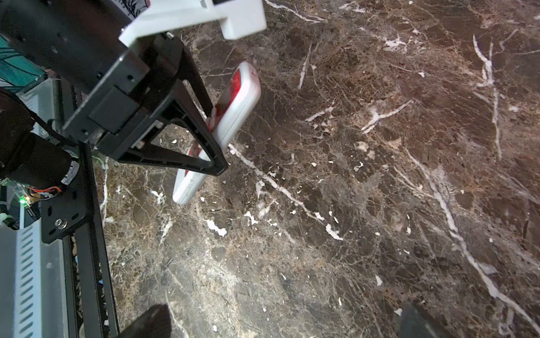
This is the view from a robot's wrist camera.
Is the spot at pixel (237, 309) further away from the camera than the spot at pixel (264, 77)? No
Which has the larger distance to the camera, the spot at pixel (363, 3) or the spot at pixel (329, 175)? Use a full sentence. Checking the spot at pixel (363, 3) against the spot at pixel (329, 175), the farther from the camera turns out to be the spot at pixel (363, 3).
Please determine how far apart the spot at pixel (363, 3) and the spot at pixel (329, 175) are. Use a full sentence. The distance from the spot at pixel (363, 3) to the spot at pixel (329, 175) is 290 millimeters.
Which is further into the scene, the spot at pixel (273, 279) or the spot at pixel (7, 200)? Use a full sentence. From the camera's viewpoint, the farther of the spot at pixel (273, 279) and the spot at pixel (7, 200) is the spot at pixel (7, 200).
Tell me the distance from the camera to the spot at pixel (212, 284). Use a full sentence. The distance from the camera to the spot at pixel (212, 284) comes out to 258 millimeters.
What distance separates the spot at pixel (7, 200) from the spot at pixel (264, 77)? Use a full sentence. Taking depth into account, the spot at pixel (7, 200) and the spot at pixel (264, 77) are 437 millimeters apart.
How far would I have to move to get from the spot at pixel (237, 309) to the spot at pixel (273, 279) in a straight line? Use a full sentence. The straight-line distance between the spot at pixel (237, 309) and the spot at pixel (273, 279) is 45 millimeters.
